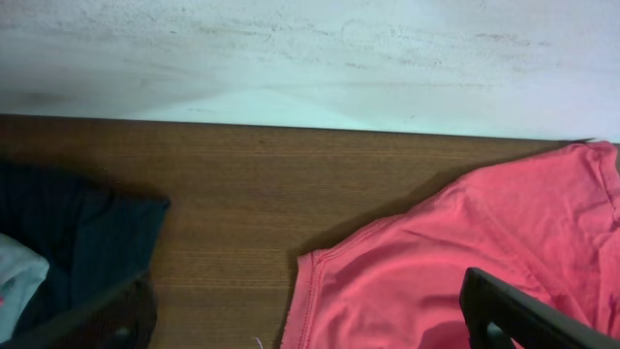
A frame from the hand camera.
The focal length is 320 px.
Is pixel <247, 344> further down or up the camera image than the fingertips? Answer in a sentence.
Pixel <247, 344> is further down in the camera image.
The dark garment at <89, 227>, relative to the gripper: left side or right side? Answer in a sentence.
To line up with the dark garment at <89, 227>, the gripper must shift left.
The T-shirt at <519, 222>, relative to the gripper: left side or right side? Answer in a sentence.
To line up with the T-shirt at <519, 222>, the gripper must shift right.
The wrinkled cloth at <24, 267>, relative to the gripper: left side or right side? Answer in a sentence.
To line up with the wrinkled cloth at <24, 267>, the gripper must shift left.
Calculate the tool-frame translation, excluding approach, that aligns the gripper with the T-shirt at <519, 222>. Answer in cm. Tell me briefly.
Go 21 cm right and 11 cm down.
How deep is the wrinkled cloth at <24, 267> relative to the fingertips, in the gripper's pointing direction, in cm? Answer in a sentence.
The wrinkled cloth at <24, 267> lies ahead of the gripper tips, along the gripper axis, by 8 cm.
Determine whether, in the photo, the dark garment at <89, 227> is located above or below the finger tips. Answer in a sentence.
In the photo, the dark garment at <89, 227> is above the finger tips.
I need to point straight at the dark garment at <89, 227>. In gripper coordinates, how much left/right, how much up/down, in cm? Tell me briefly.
Go 15 cm left and 6 cm down.
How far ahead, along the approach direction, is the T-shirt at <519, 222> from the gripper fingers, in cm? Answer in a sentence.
Projected onto the approach axis, the distance from the fingertips to the T-shirt at <519, 222> comes to 19 cm.
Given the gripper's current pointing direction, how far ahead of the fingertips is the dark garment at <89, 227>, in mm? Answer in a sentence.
The dark garment at <89, 227> lies ahead of the gripper tips, along the gripper axis, by 109 mm.
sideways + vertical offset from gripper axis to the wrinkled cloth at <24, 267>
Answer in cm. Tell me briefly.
Shift 18 cm left and 7 cm down.
